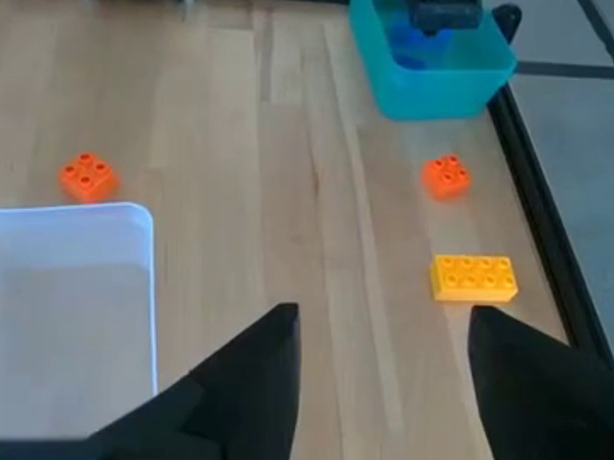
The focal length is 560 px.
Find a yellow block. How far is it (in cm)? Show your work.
Pixel: (470, 279)
Endpoints: (431, 278), (514, 278)
Span in the image = 514 - 431 = 83 px
Physical span ~ 6.8 cm
Depth = focal length * physical span / span in the image = 560 * 6.8 / 83 = 45.9 cm
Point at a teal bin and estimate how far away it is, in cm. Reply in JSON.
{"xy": [436, 75], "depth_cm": 49.9}
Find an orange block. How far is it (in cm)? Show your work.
Pixel: (89, 179)
Endpoints: (71, 196), (106, 162)
Span in the image = sqrt((106 - 71)**2 + (196 - 162)**2) = 49 px
Physical span ~ 3.8 cm
Depth = focal length * physical span / span in the image = 560 * 3.8 / 49 = 43.4 cm
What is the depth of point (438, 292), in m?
0.441
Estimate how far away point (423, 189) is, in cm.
50.9
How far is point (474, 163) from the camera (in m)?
0.537
